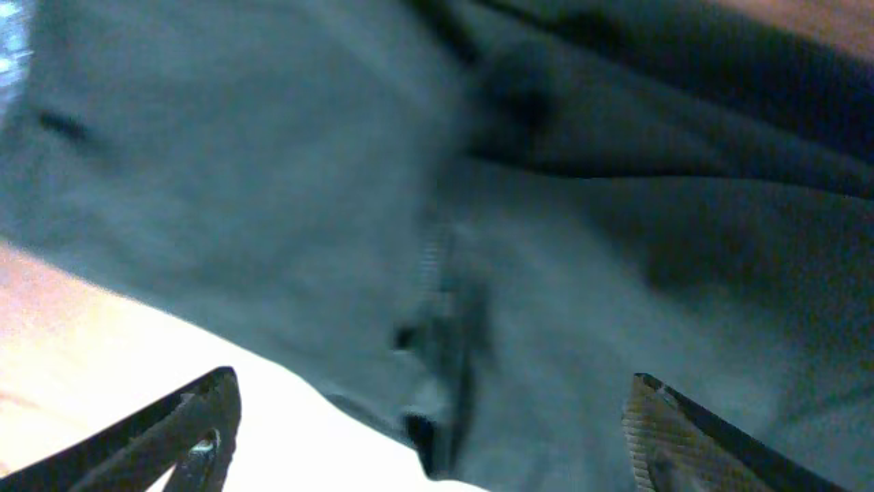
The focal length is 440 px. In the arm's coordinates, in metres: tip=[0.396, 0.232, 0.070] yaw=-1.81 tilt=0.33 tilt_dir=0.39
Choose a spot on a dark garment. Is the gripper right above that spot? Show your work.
Dark garment: at (238, 176)
Going straight down, the gripper lands at: (471, 307)
Gap right in the picture ≈ -0.095 m
Gap up in the picture ≈ 0.047 m
Picture right, in the arm's axes = (cos(yaw), sin(yaw)) = (cos(-1.81), sin(-1.81)) = (-0.237, -0.972)
Picture up, in the arm's axes = (-sin(yaw), cos(yaw)) = (0.972, -0.237)
Move = gap right × picture right + gap up × picture up = -0.095 × (-0.237, -0.972) + 0.047 × (0.972, -0.237) = (0.068, 0.081) m
Target = tip + move = (0.396, 0.232) + (0.068, 0.081) = (0.464, 0.313) m
Distance to move = √(0.068² + 0.081²) = 0.106 m
Lined up (within 0.02 m)? 0.106 ≥ 0.02, so no
